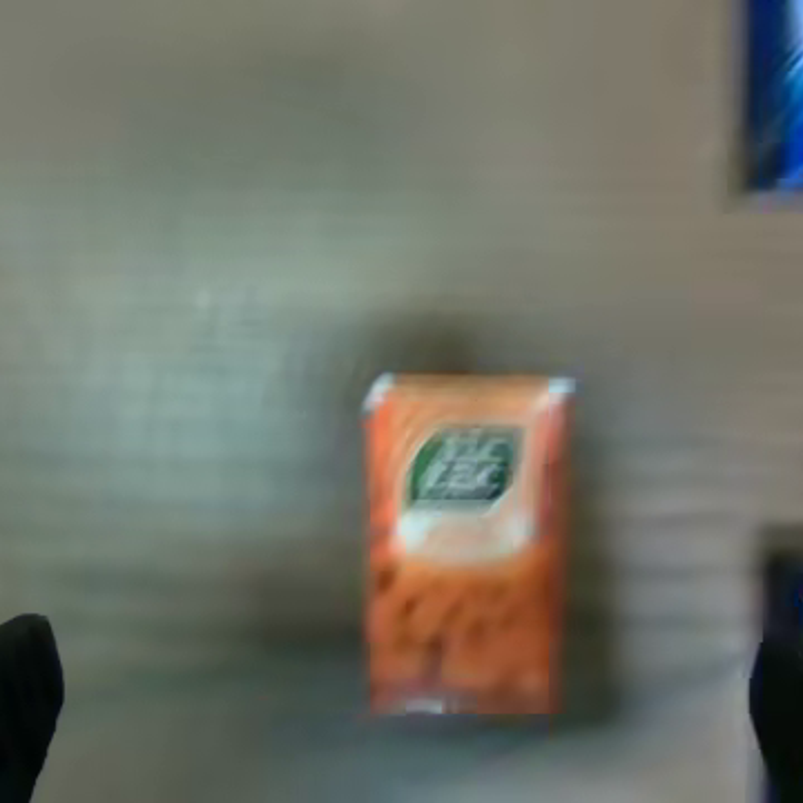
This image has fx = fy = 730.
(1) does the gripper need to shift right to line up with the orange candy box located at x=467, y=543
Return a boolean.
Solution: True
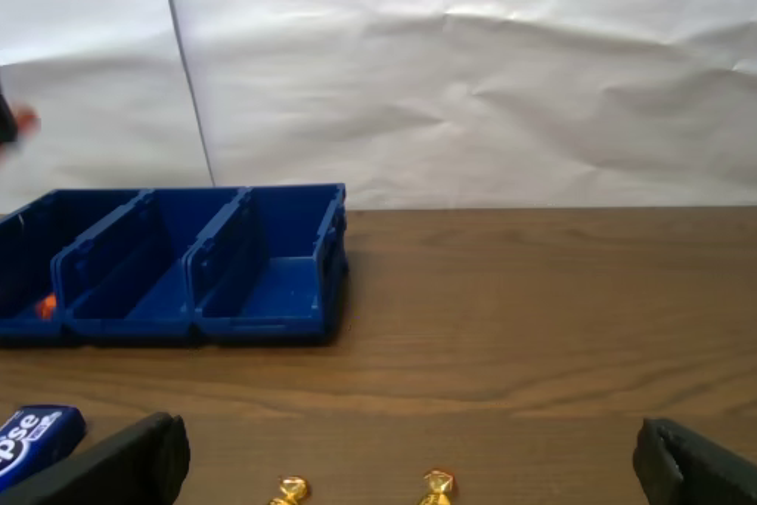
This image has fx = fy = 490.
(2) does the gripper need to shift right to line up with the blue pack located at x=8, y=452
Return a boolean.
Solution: False
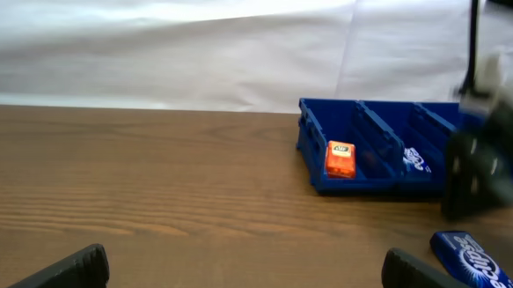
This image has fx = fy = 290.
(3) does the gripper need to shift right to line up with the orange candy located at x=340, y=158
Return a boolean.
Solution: True
